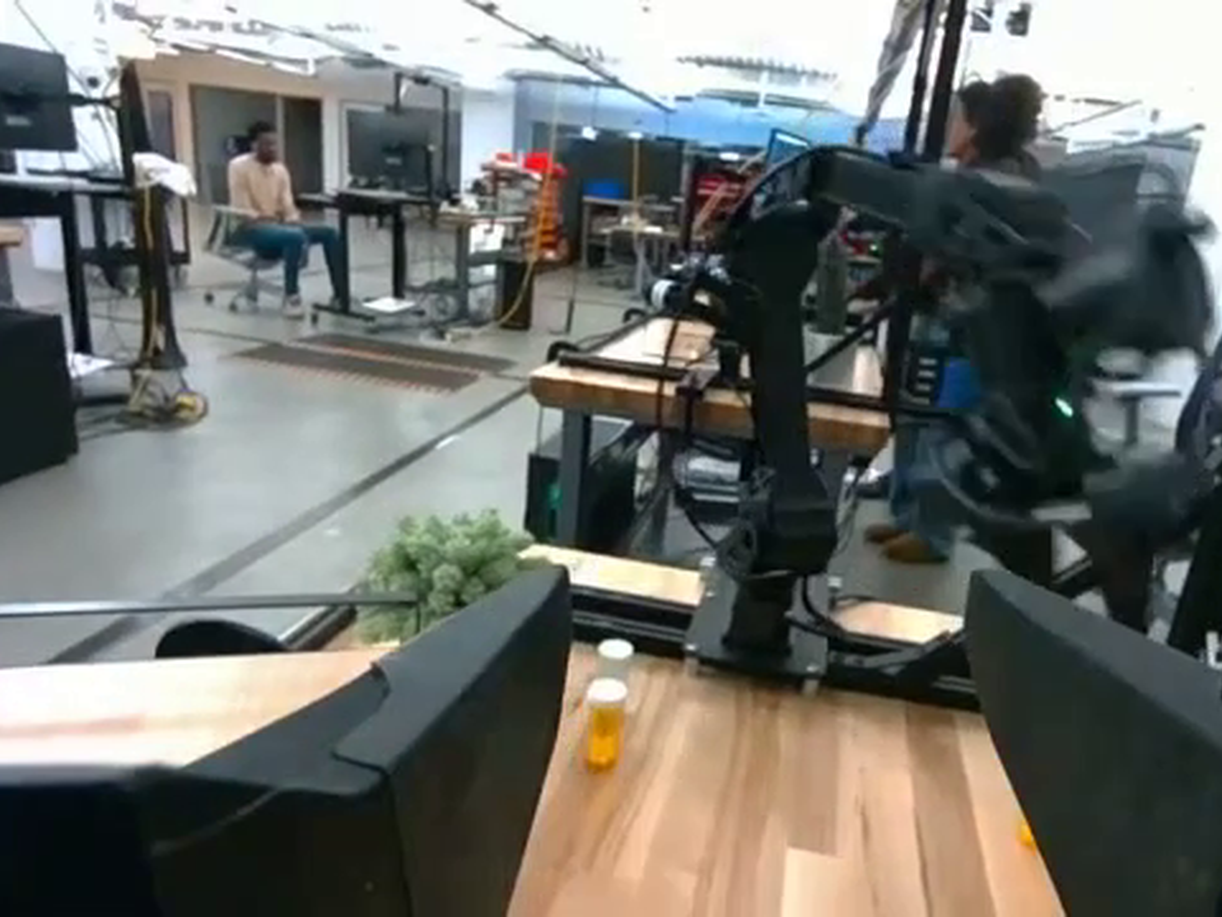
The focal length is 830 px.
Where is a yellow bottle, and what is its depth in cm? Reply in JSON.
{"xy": [607, 691], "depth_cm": 59.0}
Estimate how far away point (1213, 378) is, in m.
2.52
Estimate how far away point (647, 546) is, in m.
2.66
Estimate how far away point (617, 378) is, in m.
1.82
